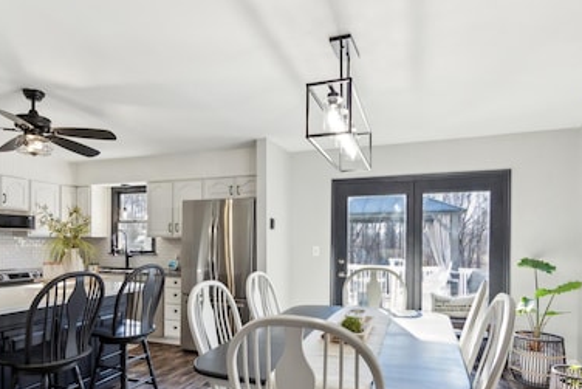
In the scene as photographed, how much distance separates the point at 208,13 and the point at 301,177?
10.5ft

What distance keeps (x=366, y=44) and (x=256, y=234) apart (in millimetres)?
2584

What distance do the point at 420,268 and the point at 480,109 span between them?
71.4 inches

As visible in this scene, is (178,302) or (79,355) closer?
(79,355)

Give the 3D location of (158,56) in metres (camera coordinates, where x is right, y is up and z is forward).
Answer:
(-0.81, 0.83, 2.64)

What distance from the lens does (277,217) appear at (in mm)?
4840

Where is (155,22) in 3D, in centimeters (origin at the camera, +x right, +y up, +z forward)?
(-70, 87, 224)

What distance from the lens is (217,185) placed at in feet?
16.9

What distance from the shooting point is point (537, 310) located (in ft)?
12.5

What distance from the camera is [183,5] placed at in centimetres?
208

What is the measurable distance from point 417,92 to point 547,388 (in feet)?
9.04

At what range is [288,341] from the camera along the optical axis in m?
1.22

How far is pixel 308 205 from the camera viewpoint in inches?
203

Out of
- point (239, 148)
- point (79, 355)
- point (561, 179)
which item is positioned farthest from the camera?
point (239, 148)

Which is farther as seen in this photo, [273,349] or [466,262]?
[466,262]

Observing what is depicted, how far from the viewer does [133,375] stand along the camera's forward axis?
3.75 meters

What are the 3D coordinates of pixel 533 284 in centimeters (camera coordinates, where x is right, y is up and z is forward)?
(239, -91, 418)

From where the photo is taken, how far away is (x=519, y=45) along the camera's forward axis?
2526 mm

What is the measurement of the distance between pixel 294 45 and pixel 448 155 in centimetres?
276

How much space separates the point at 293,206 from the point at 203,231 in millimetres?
1172

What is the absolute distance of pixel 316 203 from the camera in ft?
16.8

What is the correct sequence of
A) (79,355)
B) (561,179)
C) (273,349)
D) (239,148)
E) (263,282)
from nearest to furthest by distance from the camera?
(273,349) → (79,355) → (263,282) → (561,179) → (239,148)
